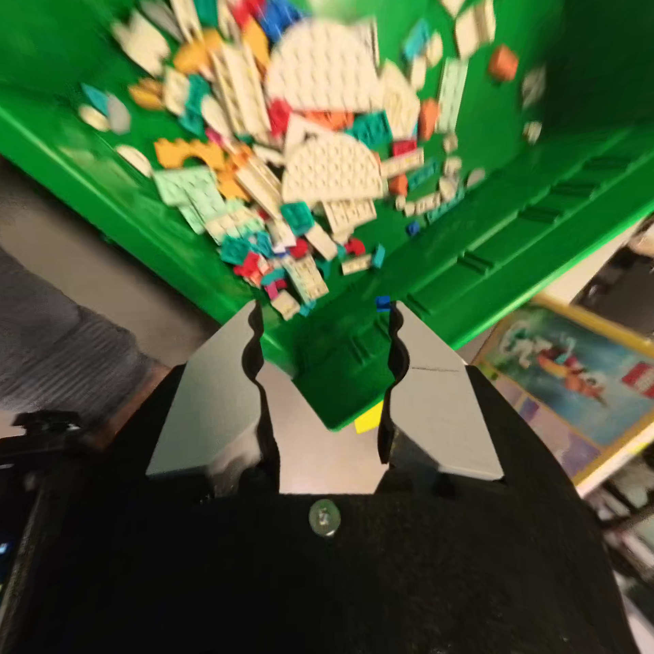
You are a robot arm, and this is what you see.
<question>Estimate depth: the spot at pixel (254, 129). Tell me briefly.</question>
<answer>It's about 5.7 inches away.</answer>
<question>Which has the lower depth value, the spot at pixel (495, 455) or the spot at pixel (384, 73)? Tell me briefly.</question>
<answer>Looks like the spot at pixel (495, 455).</answer>
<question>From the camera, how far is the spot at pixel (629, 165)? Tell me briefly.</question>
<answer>About 5.8 inches from the camera.</answer>
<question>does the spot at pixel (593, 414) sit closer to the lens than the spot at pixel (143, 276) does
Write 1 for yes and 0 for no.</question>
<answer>0</answer>
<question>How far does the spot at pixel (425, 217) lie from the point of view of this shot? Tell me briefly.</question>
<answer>8.4 inches from the camera.</answer>
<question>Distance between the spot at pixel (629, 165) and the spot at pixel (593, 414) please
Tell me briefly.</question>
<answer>Somewhere around 7.4 inches.</answer>
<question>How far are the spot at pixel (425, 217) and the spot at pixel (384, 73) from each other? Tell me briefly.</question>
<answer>Straight line: 3.7 inches.</answer>
